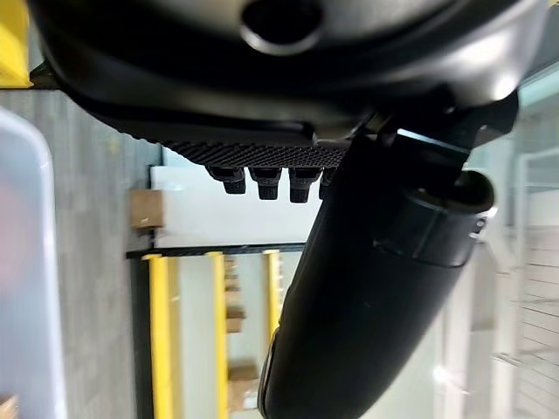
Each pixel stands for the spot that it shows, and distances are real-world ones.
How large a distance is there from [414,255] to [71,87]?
0.09m

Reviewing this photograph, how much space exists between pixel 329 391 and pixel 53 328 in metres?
0.49

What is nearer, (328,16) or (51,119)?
(328,16)

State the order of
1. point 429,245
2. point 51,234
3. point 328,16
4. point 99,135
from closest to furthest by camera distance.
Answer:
point 328,16 < point 429,245 < point 51,234 < point 99,135

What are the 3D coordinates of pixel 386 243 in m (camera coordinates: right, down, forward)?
(0.024, 0.006, 0.067)

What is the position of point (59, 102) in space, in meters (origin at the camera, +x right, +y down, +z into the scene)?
(-1.003, -0.515, 1.128)

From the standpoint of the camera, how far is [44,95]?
1.04 m

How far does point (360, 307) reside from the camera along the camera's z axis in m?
0.07

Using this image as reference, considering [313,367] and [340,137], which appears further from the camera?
[313,367]

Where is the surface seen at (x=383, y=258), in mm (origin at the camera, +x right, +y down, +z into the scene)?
(24, 10, 69)

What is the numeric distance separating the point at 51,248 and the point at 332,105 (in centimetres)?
50.2

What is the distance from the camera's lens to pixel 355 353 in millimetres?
81

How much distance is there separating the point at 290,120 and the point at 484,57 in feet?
0.13

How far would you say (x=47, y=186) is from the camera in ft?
1.26

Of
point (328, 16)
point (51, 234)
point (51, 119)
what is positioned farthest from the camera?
point (51, 119)

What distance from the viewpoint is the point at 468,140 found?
0.201ft

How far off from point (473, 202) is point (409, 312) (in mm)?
33

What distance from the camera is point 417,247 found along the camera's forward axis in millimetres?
66

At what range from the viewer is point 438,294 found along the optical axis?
7.3cm

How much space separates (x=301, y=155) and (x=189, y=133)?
3.5 cm

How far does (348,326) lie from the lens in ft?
0.26

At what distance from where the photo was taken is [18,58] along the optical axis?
648mm
